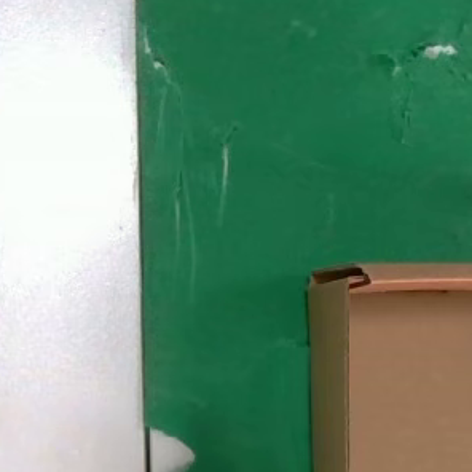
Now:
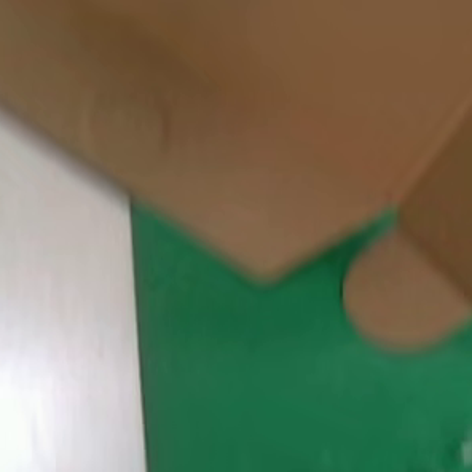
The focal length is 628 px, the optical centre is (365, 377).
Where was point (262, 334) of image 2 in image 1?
out of view
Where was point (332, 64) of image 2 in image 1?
out of view
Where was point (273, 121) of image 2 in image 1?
out of view
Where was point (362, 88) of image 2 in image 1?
out of view
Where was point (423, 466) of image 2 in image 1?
[384, 53]
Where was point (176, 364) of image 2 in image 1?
out of view
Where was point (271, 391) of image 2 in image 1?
out of view
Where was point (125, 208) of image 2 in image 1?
out of view
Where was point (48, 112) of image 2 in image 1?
out of view
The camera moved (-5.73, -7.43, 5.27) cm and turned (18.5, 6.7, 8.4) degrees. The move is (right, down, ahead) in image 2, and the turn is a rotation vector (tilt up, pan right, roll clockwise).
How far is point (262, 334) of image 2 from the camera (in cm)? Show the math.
Same point in image 1: out of view, so can't triangulate
Depth ~ 21.2 cm
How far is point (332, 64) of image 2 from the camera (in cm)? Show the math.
Same point in image 1: out of view, so can't triangulate
Depth ~ 18.6 cm
